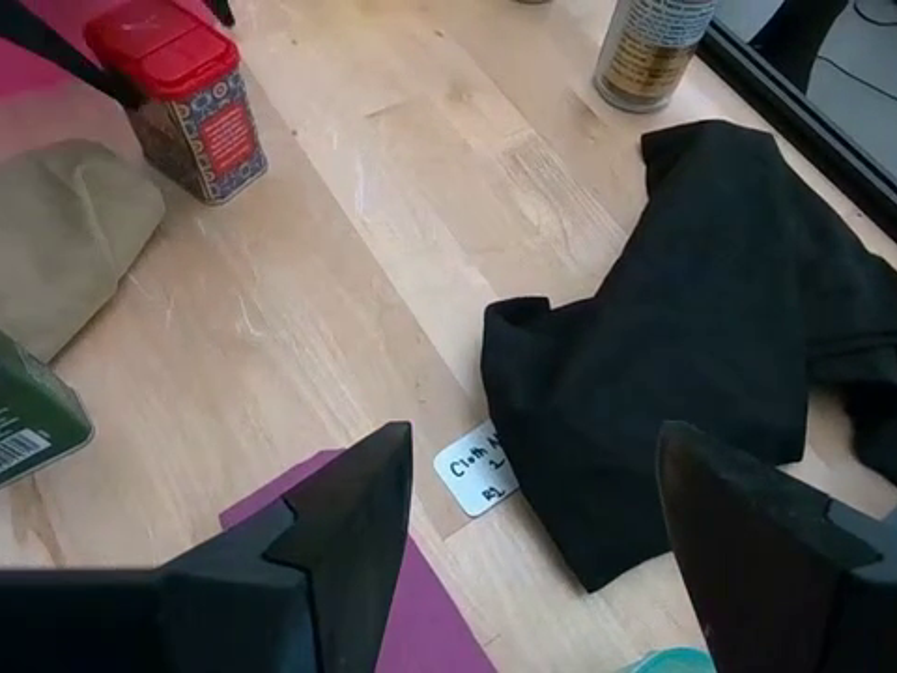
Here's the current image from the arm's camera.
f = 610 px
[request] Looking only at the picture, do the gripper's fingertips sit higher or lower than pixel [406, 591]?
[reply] higher
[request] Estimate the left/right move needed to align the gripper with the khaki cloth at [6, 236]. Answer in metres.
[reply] 0.23 m left
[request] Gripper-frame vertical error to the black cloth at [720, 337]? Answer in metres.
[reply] 0.05 m down
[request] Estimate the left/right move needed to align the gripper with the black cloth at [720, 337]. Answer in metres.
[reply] 0.11 m right
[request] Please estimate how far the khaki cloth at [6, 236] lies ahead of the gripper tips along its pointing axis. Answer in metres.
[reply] 0.18 m
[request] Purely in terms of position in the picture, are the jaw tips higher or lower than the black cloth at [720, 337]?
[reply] lower
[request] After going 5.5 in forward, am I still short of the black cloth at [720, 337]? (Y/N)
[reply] Y
